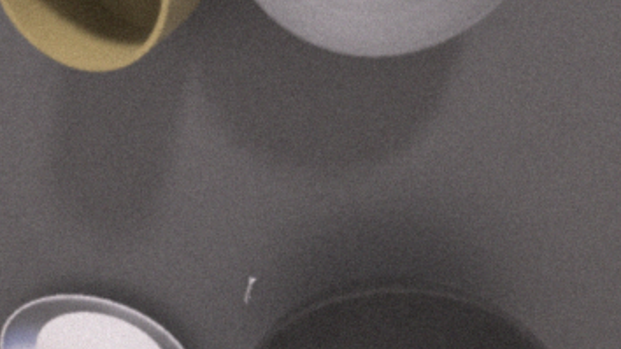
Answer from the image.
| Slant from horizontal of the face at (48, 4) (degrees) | 89 |
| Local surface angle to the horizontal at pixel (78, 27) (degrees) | 89 |
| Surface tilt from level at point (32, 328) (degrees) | 16 |
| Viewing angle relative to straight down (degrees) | 27 |
